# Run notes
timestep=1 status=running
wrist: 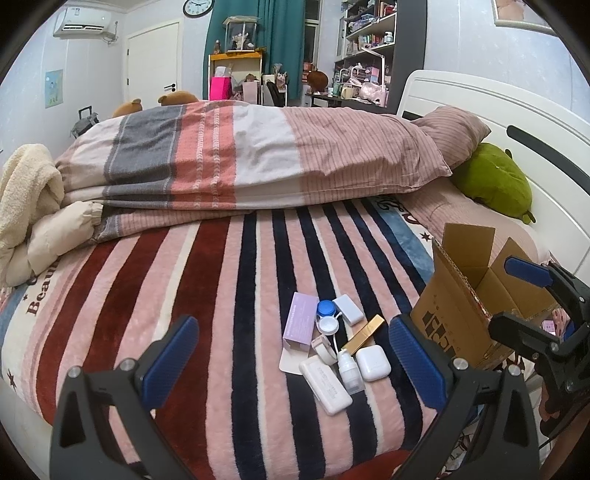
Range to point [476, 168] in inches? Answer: Looks like 20.8 inches.
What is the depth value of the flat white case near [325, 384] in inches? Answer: I'd say 9.5 inches.
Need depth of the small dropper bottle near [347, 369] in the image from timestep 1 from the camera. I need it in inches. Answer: Approximately 10.1 inches.
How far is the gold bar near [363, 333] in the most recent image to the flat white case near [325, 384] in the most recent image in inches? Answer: Approximately 4.0 inches.
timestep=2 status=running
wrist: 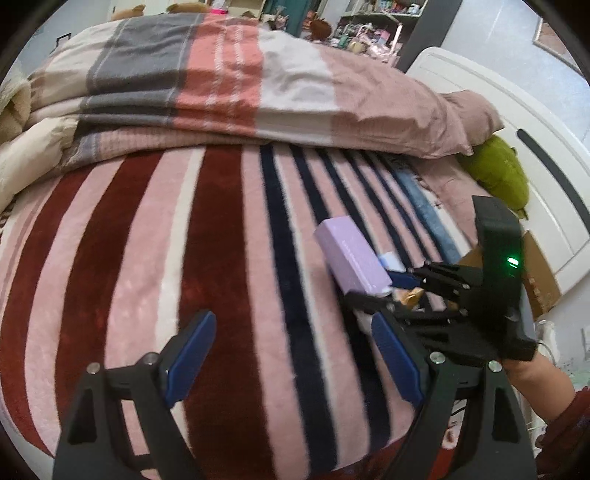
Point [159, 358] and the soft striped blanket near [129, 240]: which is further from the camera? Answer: The more distant is the soft striped blanket near [129, 240].
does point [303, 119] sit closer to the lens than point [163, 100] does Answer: No.
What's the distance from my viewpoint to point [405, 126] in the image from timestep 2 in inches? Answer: That's 17.8 inches.
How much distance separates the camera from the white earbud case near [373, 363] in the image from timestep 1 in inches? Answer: Approximately 10.5 inches.
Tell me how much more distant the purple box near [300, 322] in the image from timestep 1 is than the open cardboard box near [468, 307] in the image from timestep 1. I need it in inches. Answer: About 4.5 inches further away.
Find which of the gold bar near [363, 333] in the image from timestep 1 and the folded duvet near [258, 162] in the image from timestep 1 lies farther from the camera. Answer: The folded duvet is the more distant one.
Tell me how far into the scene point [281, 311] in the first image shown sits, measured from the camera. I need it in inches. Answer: About 13.6 inches from the camera.
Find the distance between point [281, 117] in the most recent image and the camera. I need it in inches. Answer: I'd estimate 15.1 inches.
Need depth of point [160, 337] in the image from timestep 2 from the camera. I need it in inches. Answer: Estimated at 6.9 inches.
